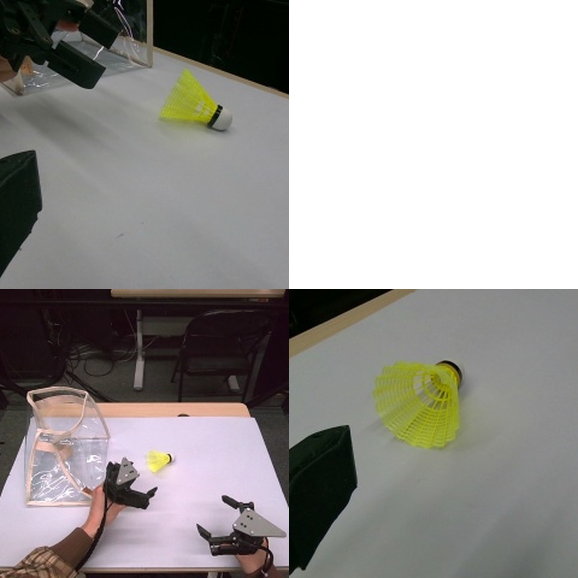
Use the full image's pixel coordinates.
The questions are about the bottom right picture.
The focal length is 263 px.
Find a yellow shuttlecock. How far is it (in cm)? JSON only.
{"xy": [423, 403], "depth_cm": 21.3}
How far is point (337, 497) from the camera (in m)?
0.081
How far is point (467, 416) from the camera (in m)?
0.208
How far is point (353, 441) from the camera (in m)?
0.201
